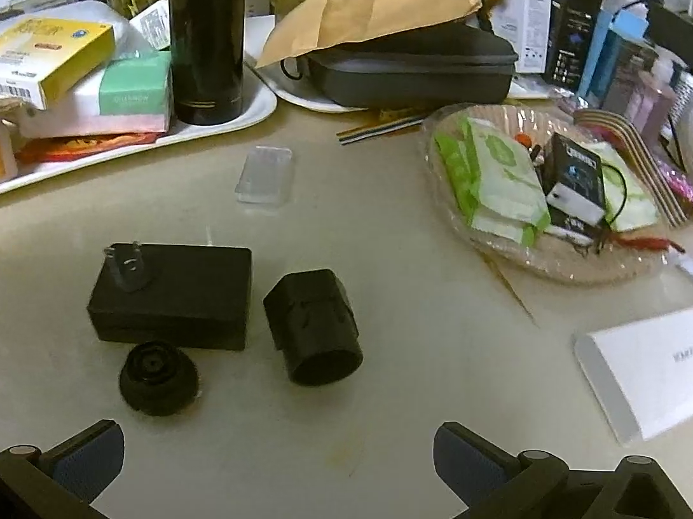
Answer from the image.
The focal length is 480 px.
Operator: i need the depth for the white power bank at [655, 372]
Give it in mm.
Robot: approx. 228 mm
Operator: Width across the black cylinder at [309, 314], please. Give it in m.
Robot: approx. 0.041 m
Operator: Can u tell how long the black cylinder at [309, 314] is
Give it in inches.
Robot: approx. 2.3 in
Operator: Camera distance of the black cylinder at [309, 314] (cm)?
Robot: approx. 23.0 cm
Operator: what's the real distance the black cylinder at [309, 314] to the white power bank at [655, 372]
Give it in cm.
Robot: approx. 22.3 cm
